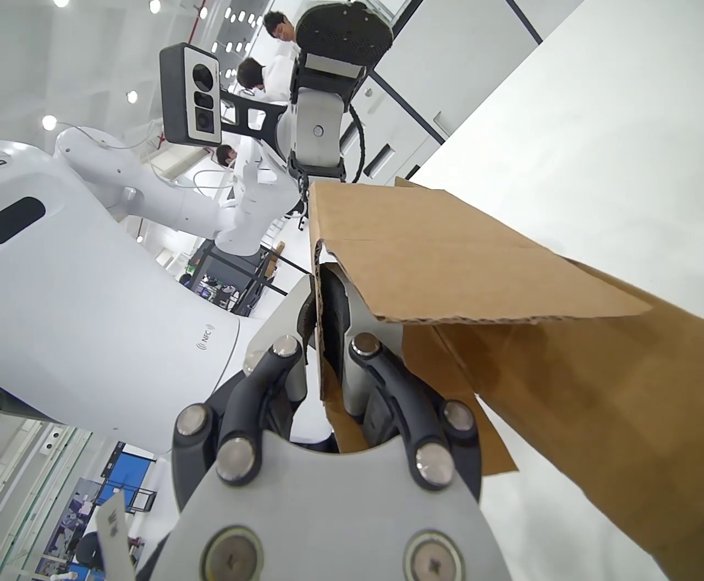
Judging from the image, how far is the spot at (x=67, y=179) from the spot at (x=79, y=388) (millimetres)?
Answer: ~241 millimetres
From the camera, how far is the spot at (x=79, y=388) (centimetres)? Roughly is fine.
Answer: ~26 centimetres
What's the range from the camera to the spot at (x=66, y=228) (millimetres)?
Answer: ~275 millimetres
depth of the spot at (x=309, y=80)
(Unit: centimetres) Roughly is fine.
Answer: ~19 centimetres
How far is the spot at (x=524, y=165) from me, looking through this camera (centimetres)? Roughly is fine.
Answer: ~37 centimetres
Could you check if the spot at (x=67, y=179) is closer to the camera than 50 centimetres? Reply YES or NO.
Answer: YES
